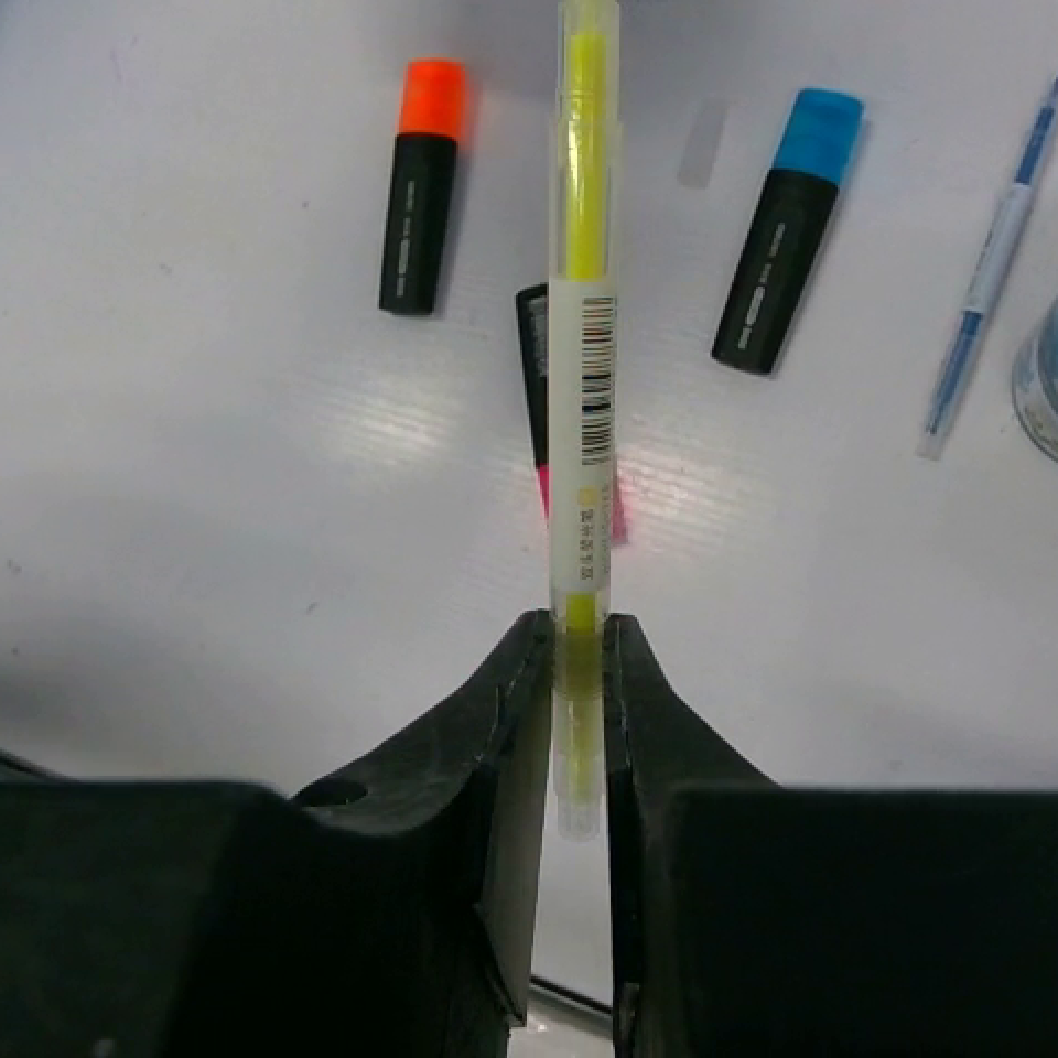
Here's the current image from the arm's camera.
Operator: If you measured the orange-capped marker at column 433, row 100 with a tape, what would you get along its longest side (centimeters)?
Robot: about 10.7 centimeters
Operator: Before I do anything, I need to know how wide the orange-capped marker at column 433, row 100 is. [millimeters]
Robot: about 24 millimeters
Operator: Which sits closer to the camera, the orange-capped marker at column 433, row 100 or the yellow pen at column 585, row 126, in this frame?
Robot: the yellow pen
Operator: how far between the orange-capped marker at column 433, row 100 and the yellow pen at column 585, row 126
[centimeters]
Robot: about 27.8 centimeters
